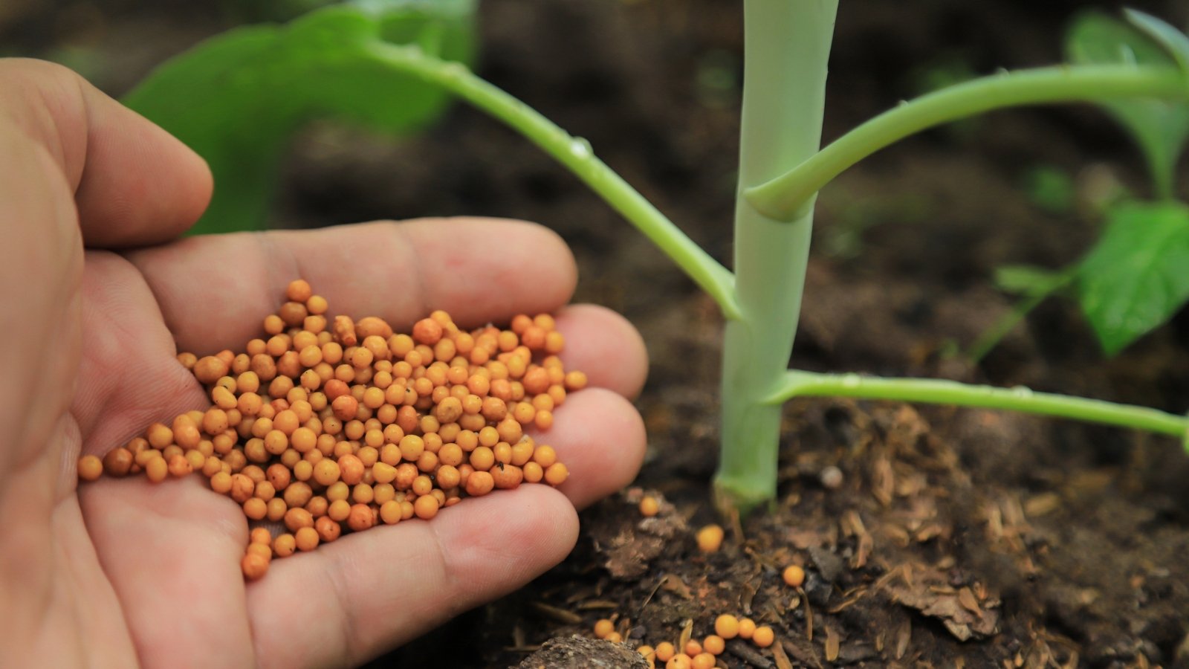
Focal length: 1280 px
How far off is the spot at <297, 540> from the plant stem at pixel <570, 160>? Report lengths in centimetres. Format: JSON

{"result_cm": 8.1}

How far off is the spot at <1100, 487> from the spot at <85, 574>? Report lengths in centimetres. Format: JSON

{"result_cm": 19.7}

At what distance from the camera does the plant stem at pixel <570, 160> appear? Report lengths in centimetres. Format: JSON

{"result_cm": 22.8}

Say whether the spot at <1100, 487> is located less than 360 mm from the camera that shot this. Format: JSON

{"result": true}

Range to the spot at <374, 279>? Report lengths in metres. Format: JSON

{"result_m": 0.245}

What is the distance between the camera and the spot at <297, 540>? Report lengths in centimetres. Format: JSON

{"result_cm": 22.0}

